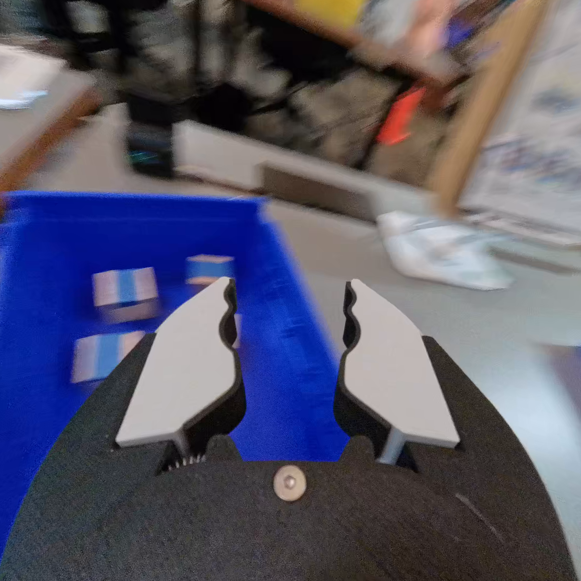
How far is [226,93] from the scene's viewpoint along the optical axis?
176.6 cm

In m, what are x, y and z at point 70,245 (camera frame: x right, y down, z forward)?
(-0.209, -0.042, 0.261)

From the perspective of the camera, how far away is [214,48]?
2.772 m

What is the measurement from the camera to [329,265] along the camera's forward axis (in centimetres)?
42.3

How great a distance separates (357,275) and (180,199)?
274mm

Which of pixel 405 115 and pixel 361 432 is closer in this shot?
pixel 361 432

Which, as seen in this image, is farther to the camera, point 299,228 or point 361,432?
point 299,228

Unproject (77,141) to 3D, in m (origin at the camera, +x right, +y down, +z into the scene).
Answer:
(-0.320, -0.222, 0.419)

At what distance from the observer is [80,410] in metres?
0.067

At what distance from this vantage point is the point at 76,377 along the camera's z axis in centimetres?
23.8

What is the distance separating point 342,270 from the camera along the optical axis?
0.424 metres

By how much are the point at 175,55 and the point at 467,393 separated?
3.244m

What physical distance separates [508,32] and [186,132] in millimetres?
485

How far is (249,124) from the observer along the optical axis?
2.083 m

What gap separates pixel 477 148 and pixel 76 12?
7.448 ft

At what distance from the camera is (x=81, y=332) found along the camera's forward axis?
0.858 ft

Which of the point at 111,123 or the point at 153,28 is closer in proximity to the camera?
the point at 111,123
